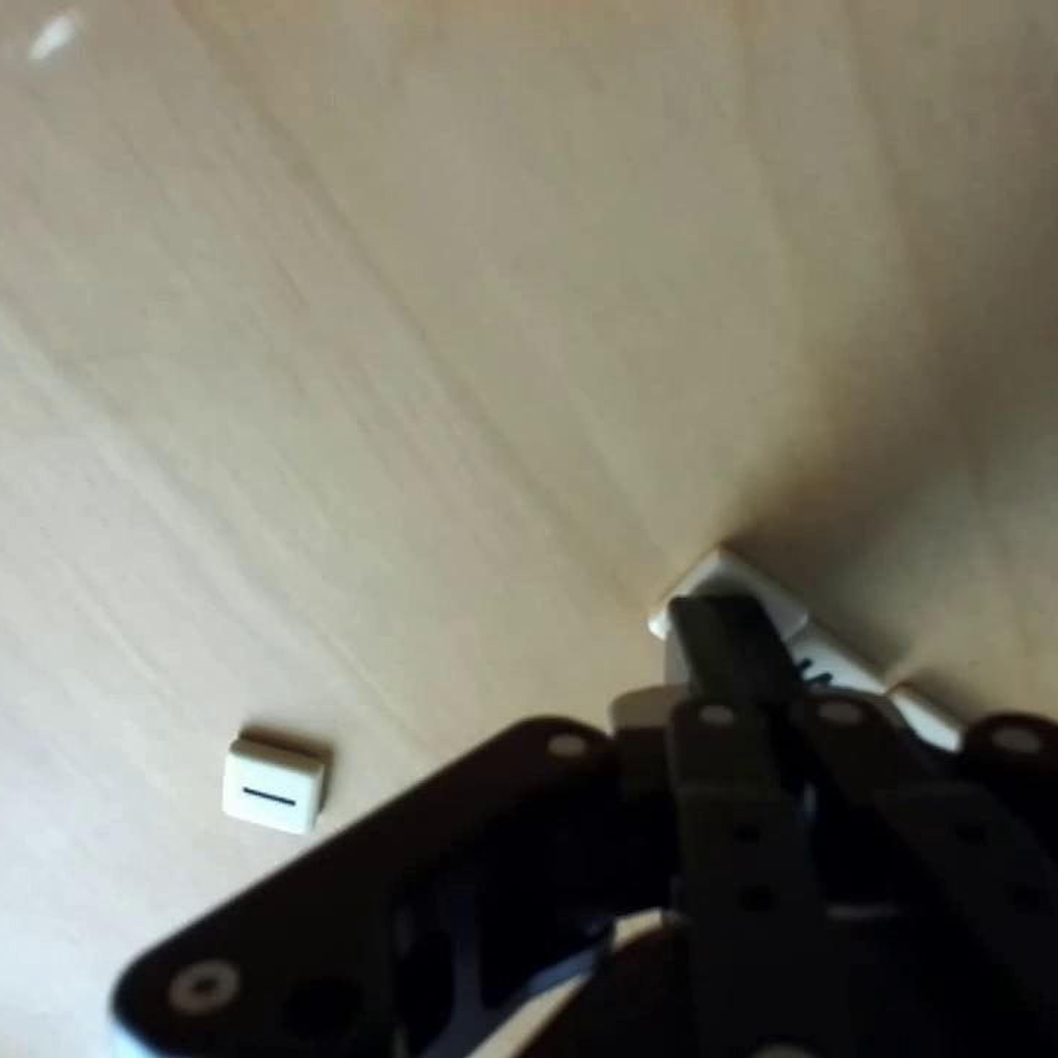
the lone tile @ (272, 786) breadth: 1.8 centimetres
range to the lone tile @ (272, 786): 20.6 centimetres
